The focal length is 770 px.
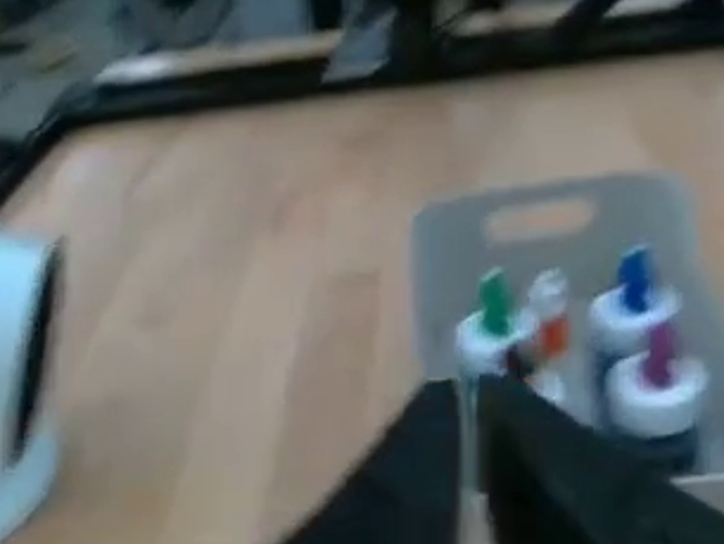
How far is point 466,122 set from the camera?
647 mm

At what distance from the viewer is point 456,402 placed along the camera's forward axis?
96 mm

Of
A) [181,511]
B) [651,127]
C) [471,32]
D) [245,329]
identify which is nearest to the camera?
[181,511]

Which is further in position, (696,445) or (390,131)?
(390,131)

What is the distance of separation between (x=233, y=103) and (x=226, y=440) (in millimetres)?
434

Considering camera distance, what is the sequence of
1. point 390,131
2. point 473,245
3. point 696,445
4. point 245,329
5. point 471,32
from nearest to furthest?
point 696,445 < point 473,245 < point 245,329 < point 390,131 < point 471,32

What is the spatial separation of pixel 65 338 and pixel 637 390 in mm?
378

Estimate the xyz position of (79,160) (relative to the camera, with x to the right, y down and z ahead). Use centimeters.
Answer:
(-26.1, -10.3, 72.0)

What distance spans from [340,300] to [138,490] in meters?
0.165

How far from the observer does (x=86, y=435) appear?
1.409ft

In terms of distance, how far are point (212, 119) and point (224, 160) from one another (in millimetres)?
93

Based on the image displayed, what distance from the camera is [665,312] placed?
277 mm

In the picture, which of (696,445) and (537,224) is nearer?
(696,445)

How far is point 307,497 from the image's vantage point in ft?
1.210

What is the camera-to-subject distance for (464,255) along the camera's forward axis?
0.422m

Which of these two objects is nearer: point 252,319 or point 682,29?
point 252,319

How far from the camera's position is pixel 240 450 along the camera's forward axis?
15.76 inches

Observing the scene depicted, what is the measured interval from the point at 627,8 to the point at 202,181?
0.448m

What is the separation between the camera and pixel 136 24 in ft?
10.541

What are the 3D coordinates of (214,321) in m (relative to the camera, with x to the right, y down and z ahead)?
(-0.092, 0.031, 0.491)

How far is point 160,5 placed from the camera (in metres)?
3.206

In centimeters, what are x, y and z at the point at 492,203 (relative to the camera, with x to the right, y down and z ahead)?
(7.0, -3.6, 40.5)

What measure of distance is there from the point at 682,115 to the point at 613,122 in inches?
2.10
